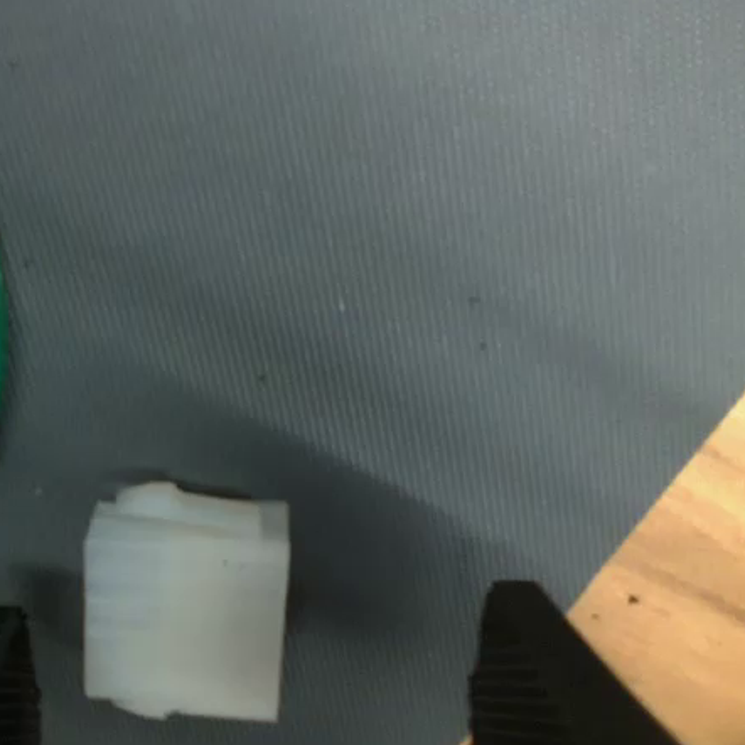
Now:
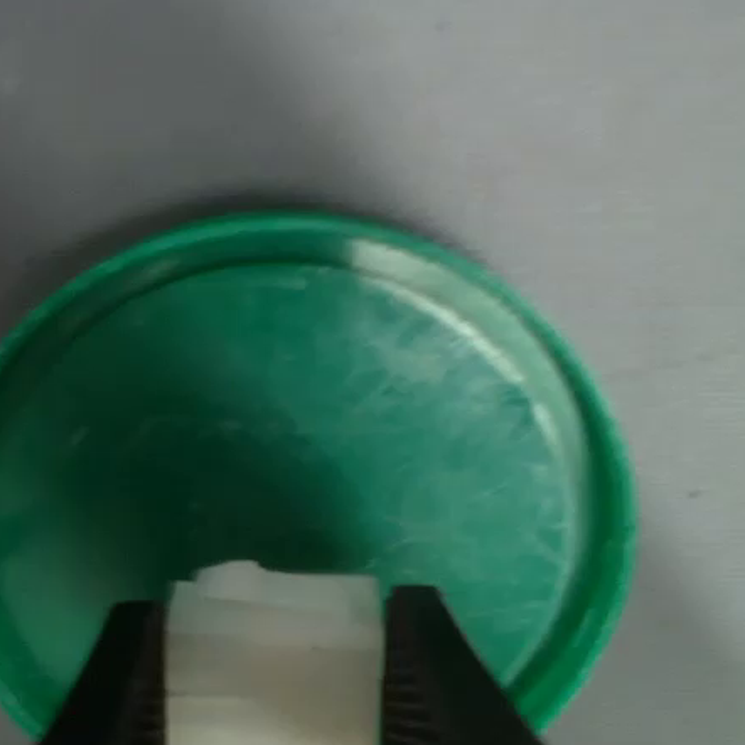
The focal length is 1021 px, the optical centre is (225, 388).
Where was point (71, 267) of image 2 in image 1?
out of view
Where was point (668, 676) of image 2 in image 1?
[123, 348]
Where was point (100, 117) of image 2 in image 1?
out of view
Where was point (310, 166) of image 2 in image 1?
out of view
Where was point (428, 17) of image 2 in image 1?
out of view
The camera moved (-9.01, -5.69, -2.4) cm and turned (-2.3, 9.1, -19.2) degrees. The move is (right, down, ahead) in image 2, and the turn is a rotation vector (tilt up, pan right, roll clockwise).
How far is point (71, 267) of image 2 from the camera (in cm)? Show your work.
Match in image 1: out of view, so can't triangulate
Estimated depth ≈ 13.0 cm
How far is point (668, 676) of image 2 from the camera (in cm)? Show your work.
Match in image 1: (123, 348)
Lens distortion: small
Corrected for the turn = (123, 348) rotated by (2.3, -9.1, 19.2) degrees = (-16, 246)
Shift in x = -16 − 668 = -684 px
Pixels from centre = -16 − 225 = -241 px
Depth = (focal length × move right − pixels from centre × move ahead) / shift = (1021 × (-9.01) − (-241) × (-2.4)) / (-684) = (-9199.21 − 578.4) / (-684) = -9777.61 / (-684) = 14.3 cm
